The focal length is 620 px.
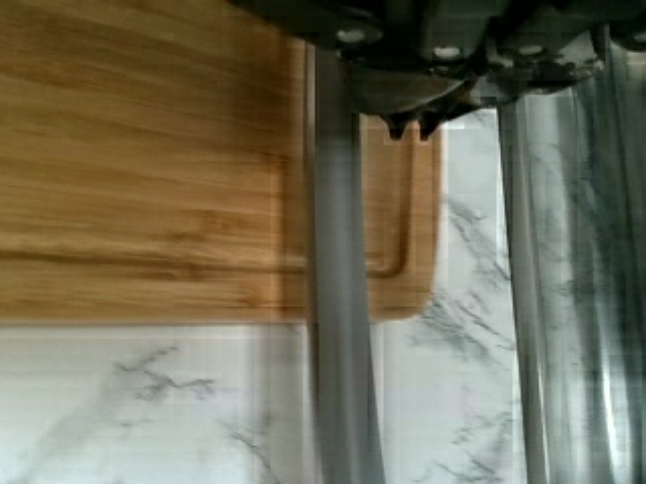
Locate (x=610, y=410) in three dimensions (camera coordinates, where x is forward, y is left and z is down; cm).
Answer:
(29.3, -13.2, 7.8)

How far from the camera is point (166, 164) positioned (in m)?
0.180

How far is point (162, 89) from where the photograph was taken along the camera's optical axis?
18.3 centimetres

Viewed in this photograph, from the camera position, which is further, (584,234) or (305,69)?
(584,234)

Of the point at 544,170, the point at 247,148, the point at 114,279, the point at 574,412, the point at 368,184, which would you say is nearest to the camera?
the point at 114,279

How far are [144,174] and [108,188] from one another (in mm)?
11

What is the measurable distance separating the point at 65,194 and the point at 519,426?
21.6 centimetres

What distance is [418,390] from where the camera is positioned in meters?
0.249

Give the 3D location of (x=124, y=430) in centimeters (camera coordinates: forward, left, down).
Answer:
(17.8, 5.7, 5.4)

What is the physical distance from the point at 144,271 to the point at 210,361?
43 mm

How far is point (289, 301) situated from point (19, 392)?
3.15 inches

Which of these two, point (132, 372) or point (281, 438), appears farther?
point (281, 438)

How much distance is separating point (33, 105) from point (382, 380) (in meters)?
0.154

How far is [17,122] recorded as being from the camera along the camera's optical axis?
15.7 centimetres

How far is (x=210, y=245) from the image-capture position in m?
0.184

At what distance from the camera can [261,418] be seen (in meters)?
0.205

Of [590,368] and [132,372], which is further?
[590,368]

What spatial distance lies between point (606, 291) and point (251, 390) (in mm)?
194

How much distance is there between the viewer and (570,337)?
0.298 meters

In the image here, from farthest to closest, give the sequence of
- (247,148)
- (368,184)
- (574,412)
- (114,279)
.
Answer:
(574,412)
(368,184)
(247,148)
(114,279)

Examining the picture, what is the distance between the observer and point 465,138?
293 millimetres

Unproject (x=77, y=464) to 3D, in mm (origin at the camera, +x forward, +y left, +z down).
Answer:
(170, 67, 61)

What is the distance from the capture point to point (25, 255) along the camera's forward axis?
15.4 centimetres
